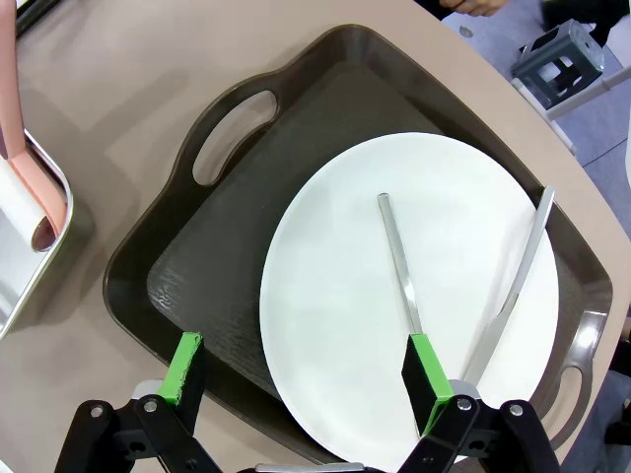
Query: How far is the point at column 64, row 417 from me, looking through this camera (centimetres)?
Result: About 19.7 cm
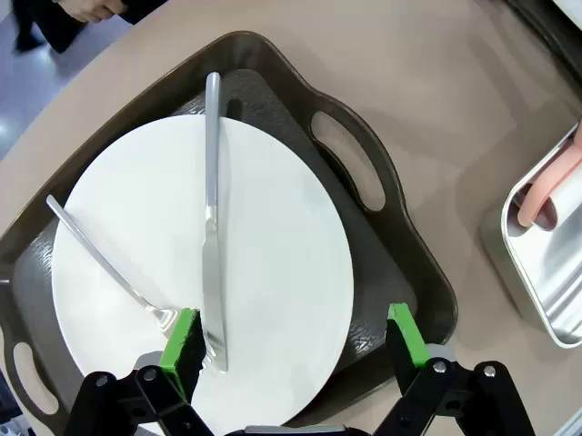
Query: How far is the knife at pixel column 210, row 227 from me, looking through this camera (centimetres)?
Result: About 23.1 cm
